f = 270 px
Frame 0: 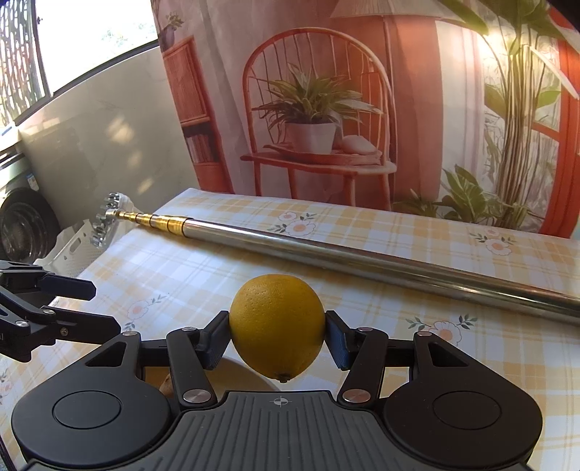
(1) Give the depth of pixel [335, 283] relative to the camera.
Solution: 27 cm.
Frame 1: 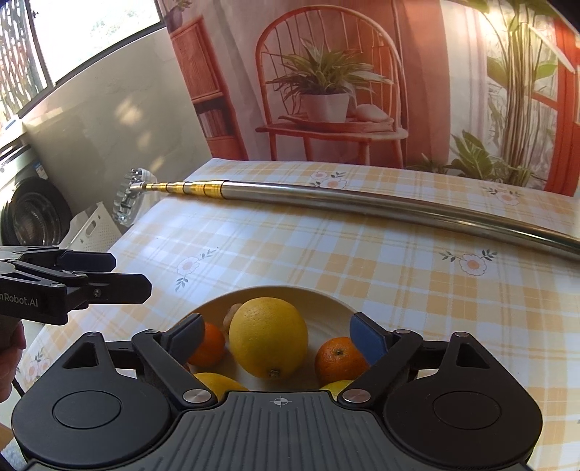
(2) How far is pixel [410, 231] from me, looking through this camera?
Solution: 28 cm.
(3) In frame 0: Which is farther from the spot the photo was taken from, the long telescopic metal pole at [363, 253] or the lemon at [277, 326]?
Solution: The long telescopic metal pole.
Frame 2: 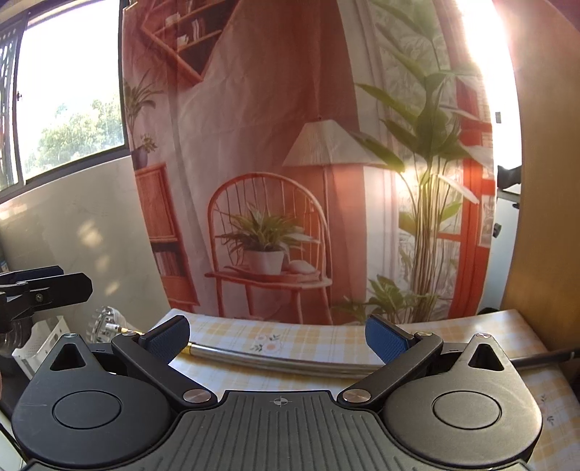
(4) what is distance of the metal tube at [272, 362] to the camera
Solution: 47 cm.
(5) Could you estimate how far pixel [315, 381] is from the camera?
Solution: 44 cm.
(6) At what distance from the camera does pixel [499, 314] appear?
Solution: 48 cm.
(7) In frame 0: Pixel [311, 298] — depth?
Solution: 13 cm.
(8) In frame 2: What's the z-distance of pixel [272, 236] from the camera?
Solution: 86 cm.
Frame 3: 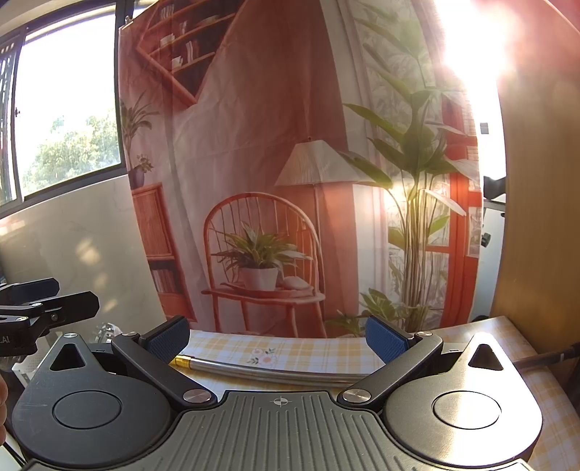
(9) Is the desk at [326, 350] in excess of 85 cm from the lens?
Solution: No.
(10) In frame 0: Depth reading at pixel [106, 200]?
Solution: 58 cm.
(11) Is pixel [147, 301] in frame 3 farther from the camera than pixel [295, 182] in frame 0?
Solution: Yes.
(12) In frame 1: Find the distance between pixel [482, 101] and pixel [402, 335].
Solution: 64 cm.
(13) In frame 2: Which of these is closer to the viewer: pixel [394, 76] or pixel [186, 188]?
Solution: Pixel [394, 76].
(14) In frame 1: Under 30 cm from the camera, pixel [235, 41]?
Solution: No.
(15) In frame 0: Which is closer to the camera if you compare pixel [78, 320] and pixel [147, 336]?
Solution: Pixel [78, 320].
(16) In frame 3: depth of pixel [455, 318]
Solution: 72 cm.
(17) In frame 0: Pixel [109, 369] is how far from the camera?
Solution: 6 cm.
